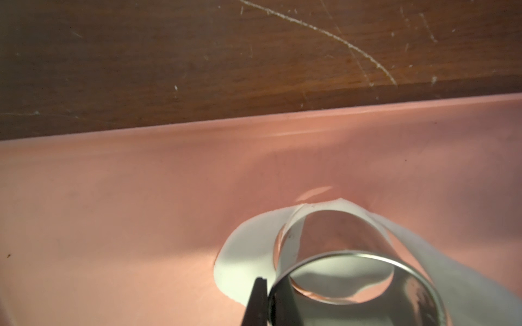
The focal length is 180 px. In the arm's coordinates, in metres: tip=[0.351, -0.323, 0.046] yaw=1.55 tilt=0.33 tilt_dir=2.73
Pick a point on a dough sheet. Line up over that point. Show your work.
Dough sheet: at (249, 254)
Going straight down, the gripper lands at: (257, 255)
Error right in the picture ≈ -0.005 m
Error up in the picture ≈ 0.000 m
Picture right, in the arm's axes = (cos(yaw), sin(yaw)) = (cos(1.55), sin(1.55)) = (0.021, 1.000)
Picture up, in the arm's axes = (-sin(yaw), cos(yaw)) = (-1.000, 0.021)
Move = error right · picture right + error up · picture up = -0.005 · (0.021, 1.000) + 0.000 · (-1.000, 0.021) = (0.000, -0.005) m
New position = tip + move = (0.351, -0.323) + (0.000, -0.005) = (0.351, -0.328) m
Length of the move = √(0.000² + (-0.005)²) = 0.005 m
Lined up before moving (within 0.02 m)? 0.005 < 0.02, so yes
